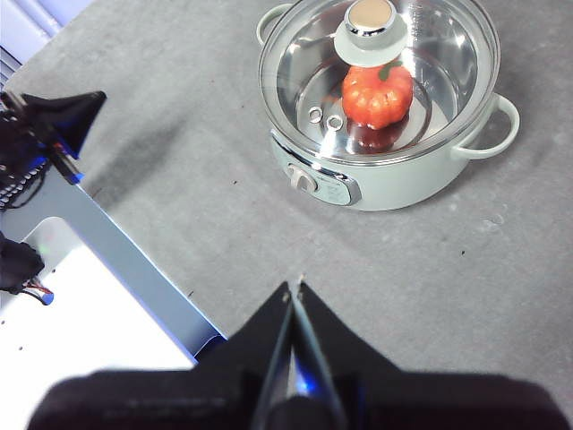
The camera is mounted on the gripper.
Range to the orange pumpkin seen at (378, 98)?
About 430 mm.

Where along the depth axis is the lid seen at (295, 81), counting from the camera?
Approximately 488 mm.

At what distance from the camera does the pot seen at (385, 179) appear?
Somewhere near 394 mm.

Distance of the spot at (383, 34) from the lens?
Close to 357 mm.

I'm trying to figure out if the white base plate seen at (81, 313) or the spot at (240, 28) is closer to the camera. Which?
The white base plate seen at (81, 313) sits closer.

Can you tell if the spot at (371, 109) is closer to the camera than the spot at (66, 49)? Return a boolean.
True

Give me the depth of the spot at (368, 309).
About 459 mm from the camera.

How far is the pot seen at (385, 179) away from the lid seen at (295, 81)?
approx 180 mm

